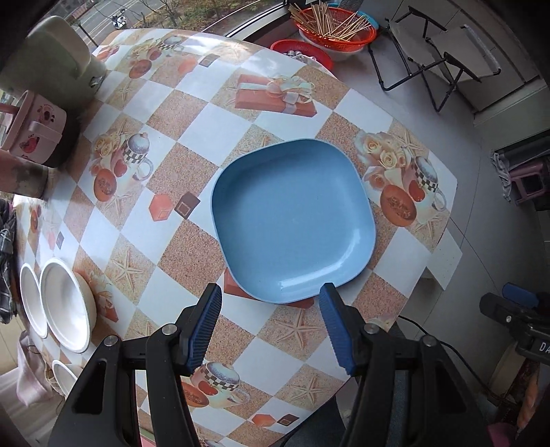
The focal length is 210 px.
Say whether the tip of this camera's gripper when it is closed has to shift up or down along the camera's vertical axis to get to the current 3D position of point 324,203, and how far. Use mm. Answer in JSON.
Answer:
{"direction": "up", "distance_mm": 66}

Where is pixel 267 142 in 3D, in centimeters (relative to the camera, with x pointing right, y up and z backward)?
(-0.3, 9.7, -21.0)

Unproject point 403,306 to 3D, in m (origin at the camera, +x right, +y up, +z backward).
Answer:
(0.156, -0.084, -0.204)

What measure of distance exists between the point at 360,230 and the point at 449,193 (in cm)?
15.6

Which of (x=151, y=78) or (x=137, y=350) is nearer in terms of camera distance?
(x=137, y=350)

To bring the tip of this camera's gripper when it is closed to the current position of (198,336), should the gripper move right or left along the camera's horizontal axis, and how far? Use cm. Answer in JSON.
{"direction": "left", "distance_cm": 2.9}

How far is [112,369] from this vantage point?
0.047 meters

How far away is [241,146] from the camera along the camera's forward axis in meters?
0.211

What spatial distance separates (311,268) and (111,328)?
0.886 ft

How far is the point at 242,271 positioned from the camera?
19.3 cm

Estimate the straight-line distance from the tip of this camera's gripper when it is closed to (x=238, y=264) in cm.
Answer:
6.9

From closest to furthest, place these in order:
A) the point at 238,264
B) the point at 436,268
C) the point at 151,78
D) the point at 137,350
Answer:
1. the point at 137,350
2. the point at 238,264
3. the point at 151,78
4. the point at 436,268

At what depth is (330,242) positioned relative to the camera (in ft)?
0.672

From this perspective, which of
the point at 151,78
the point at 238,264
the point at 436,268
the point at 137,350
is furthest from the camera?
the point at 436,268

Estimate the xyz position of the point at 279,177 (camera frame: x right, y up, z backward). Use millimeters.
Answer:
(9, 57, -206)

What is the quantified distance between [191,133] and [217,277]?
0.163m

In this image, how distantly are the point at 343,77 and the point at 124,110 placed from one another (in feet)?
3.312

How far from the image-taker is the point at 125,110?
0.698 feet

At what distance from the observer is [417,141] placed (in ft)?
0.669

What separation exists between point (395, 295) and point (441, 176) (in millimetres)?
166

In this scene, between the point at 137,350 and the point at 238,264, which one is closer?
the point at 137,350

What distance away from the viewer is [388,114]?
0.206 m

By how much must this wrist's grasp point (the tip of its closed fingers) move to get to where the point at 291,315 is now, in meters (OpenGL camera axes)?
(0.022, -0.048, -0.076)

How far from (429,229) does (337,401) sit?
97.6cm

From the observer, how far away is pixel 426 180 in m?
0.199

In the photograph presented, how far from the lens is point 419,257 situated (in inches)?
7.98

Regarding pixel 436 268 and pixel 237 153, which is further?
pixel 436 268
